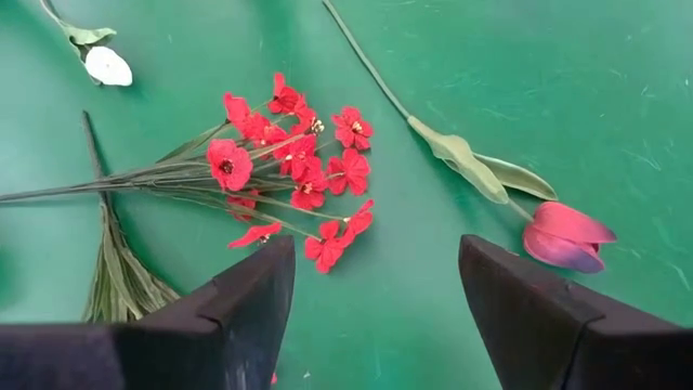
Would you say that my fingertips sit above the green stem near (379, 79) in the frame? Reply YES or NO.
NO.

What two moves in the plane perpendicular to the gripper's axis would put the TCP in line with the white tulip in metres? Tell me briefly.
0.230 metres to the left and 0.051 metres up.

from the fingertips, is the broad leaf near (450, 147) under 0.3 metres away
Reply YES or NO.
YES

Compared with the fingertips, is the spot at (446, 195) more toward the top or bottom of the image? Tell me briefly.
The spot at (446, 195) is nearer the top of the image than the fingertips.

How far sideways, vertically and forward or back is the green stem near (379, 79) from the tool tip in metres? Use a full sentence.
Go 0.019 metres to the right, 0.040 metres up and 0.219 metres forward.

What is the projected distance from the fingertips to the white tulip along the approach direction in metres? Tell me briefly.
0.245 metres ahead.

